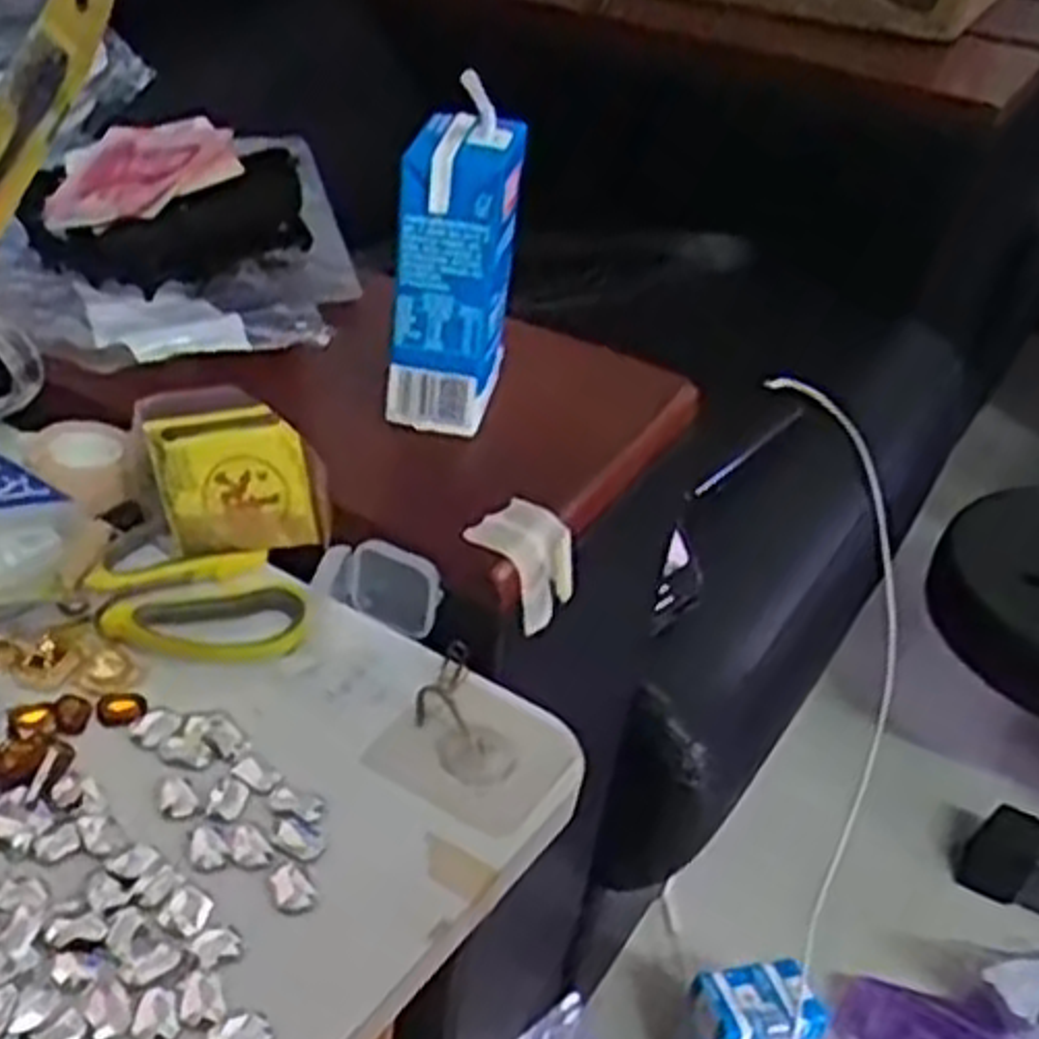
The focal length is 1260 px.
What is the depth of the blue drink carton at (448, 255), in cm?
49.0
